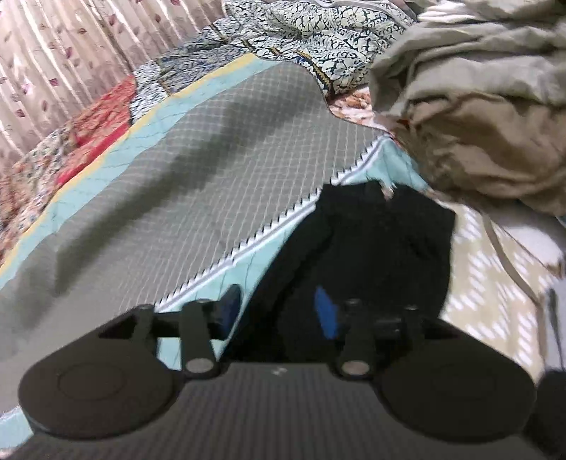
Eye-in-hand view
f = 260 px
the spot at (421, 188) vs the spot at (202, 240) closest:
the spot at (421, 188)
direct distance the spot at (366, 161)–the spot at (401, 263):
0.12 m
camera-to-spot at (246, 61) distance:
0.37 m
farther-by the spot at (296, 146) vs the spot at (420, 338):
0.25 m
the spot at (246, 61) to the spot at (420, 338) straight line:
0.44 m
